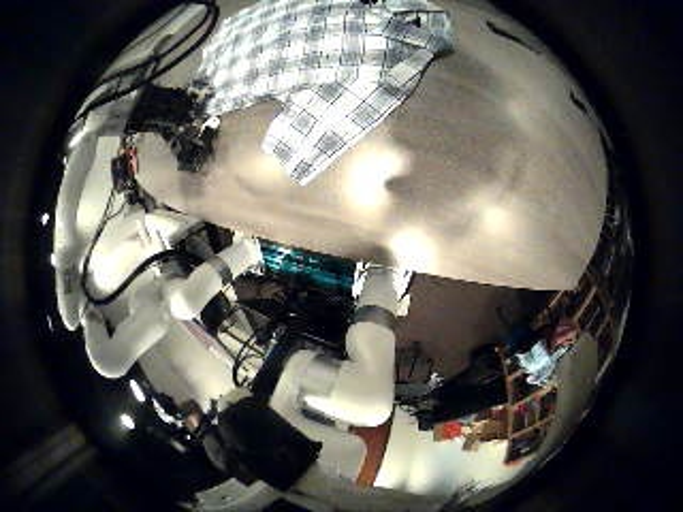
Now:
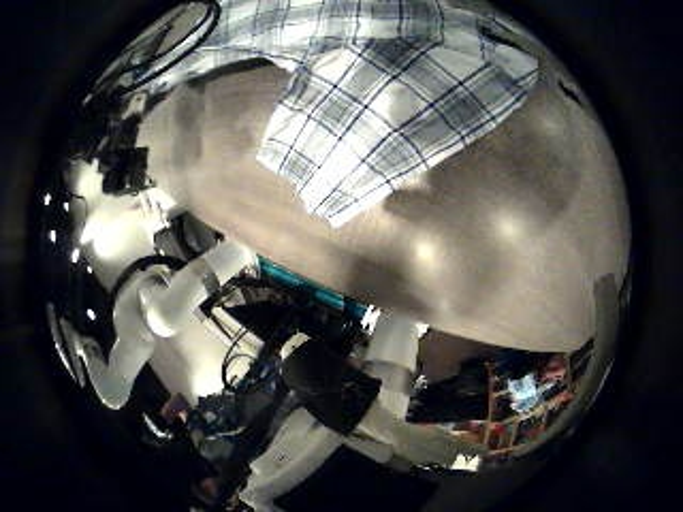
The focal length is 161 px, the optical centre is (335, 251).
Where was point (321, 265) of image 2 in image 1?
[308, 234]
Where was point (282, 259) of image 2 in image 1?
[283, 237]
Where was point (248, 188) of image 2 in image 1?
[257, 191]
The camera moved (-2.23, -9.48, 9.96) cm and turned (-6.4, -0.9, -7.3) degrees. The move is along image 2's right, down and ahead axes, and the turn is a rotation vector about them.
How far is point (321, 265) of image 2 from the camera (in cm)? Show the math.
In image 1: (308, 234)
Lens distortion: small
With the camera's turn undone = (308, 234) rotated by (6.4, 0.9, 7.3) degrees = (314, 212)
Parallax in y = 212 - 265 = -53 px
Pixels from centre = 212 - 251 = -39 px
Depth = (focal length · move down - pixels from centre · move ahead) / parallax = (161 · (-9.48) - (-39) · 9.96) / (-53) = (-1526.28 - (-388.44)) / (-53) = -1137.84 / (-53) = 21.5 cm
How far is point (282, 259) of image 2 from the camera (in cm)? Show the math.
In image 1: (283, 237)
Lens distortion: small
With the camera's turn undone = (283, 237) rotated by (6.4, 0.9, 7.3) degrees = (288, 212)
Parallax in y = 212 - 259 = -47 px
Pixels from centre = 212 - 251 = -39 px
Depth = (focal length · move down - pixels from centre · move ahead) / parallax = (161 · (-9.48) - (-39) · 9.96) / (-47) = (-1526.28 - (-388.44)) / (-47) = -1137.84 / (-47) = 24.2 cm
